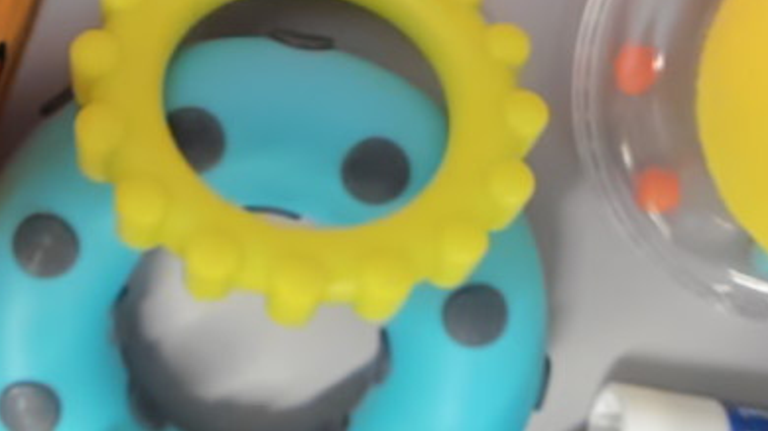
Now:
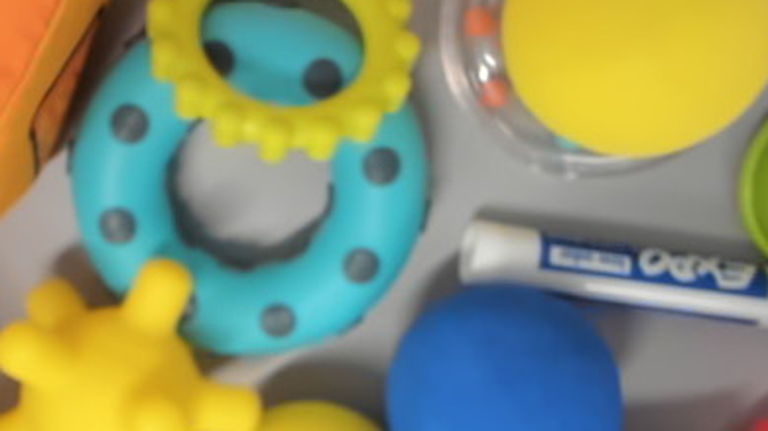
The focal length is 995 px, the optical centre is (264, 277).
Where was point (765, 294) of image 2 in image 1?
out of view
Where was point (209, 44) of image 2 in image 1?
[180, 113]
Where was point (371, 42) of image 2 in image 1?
[461, 108]
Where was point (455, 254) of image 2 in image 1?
[582, 430]
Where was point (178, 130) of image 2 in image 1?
[126, 259]
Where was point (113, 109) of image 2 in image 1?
[19, 219]
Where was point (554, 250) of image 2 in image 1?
out of view
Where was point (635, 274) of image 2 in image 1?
out of view
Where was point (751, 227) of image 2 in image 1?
out of view
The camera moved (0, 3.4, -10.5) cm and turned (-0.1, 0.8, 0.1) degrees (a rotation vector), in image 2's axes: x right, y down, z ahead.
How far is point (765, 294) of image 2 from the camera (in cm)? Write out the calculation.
Match in image 1: out of view, so can't triangulate
Estimated depth ≈ 27.8 cm
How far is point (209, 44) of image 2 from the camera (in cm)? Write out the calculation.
Match in image 1: (180, 113)
Lens distortion: small
Without the rotation = (180, 113) rotated by (0.1, -0.8, -0.1) degrees = (166, 111)
Parallax in y = 111 − 44 = 67 px
Pixels from centre = 111 − 277 = -166 px
Depth = (focal length × move down − pixels from centre × move ahead) / parallax = (995 × 3.4 − (-166) × (-10.5)) / 67 = (3383 − 1743) / 67 = 1640 / 67 = 24.5 cm
